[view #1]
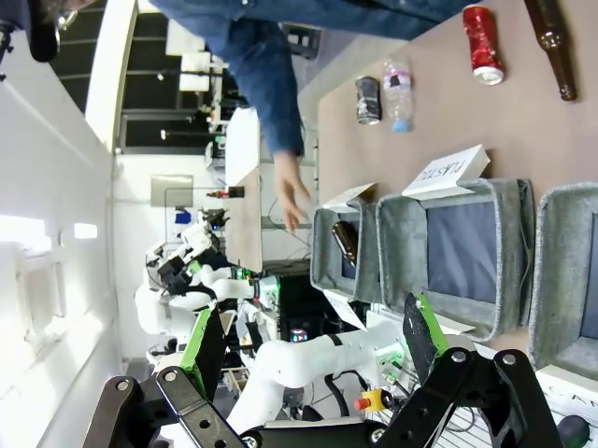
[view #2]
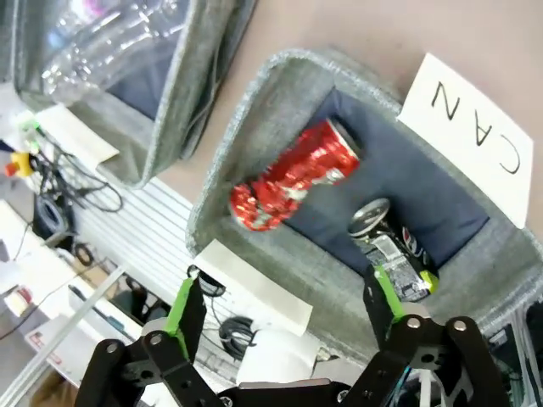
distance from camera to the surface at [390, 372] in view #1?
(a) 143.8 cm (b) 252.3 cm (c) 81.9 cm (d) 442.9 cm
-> c
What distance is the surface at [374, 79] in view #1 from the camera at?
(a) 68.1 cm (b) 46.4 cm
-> a
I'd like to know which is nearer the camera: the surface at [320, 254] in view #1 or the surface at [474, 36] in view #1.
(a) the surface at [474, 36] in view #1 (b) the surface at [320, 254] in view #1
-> a
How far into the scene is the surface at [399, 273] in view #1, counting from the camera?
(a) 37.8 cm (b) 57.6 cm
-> b
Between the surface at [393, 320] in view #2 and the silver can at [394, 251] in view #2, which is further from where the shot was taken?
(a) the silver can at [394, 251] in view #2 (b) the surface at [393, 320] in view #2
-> a
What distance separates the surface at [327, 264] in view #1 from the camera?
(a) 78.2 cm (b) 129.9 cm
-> a
